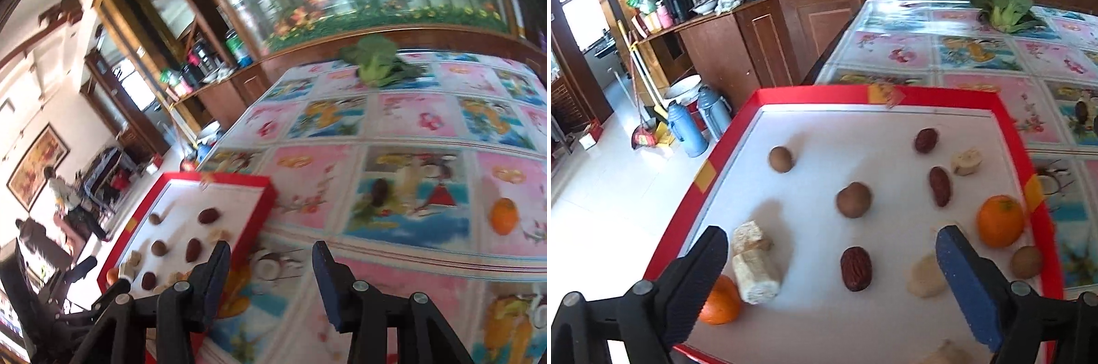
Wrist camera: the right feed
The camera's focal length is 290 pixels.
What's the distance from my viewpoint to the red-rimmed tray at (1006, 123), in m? 0.221m
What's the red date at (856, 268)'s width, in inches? 0.7in
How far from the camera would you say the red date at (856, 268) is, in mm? 154mm
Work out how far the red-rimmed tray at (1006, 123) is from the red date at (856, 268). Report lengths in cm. 18.4cm
